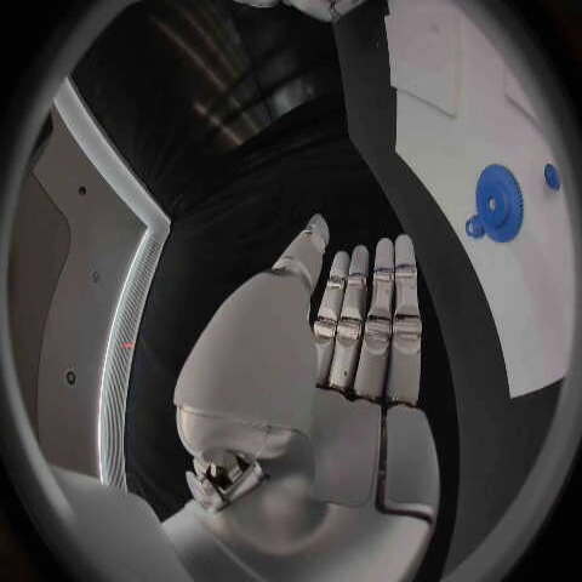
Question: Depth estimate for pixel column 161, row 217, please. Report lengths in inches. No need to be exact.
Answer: 52 in

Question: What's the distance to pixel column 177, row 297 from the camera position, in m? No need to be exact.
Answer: 0.98 m

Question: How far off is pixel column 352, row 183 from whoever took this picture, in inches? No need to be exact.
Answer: 32 in

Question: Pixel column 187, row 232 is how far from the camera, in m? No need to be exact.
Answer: 1.21 m

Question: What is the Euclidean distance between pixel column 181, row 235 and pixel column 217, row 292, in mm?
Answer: 807 mm

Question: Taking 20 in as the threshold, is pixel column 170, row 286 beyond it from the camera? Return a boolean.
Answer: true

